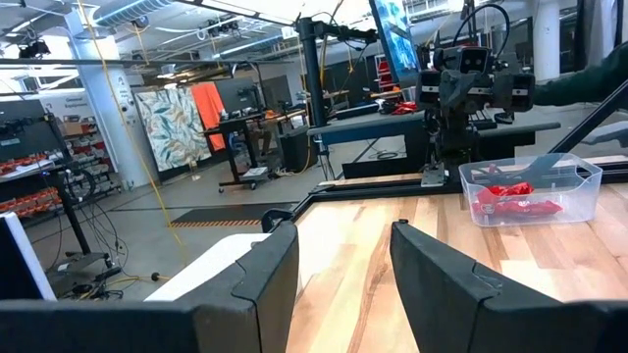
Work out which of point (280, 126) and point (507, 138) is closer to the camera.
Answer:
point (507, 138)
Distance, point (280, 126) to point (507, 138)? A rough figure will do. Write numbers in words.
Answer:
four hundred forty-three centimetres
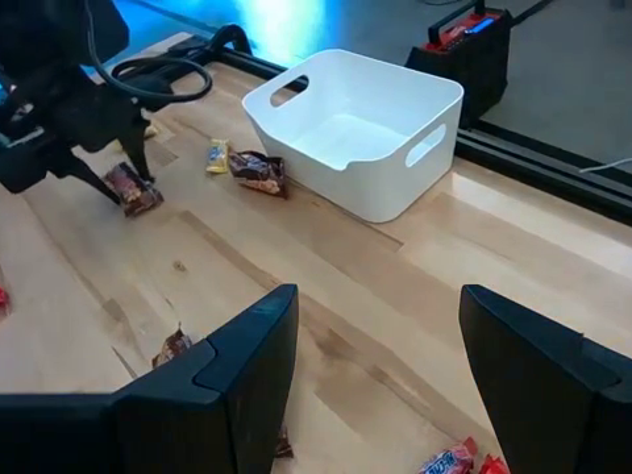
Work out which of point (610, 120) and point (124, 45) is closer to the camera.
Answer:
point (124, 45)
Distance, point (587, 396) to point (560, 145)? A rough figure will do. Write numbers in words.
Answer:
one hundred eighty-nine centimetres
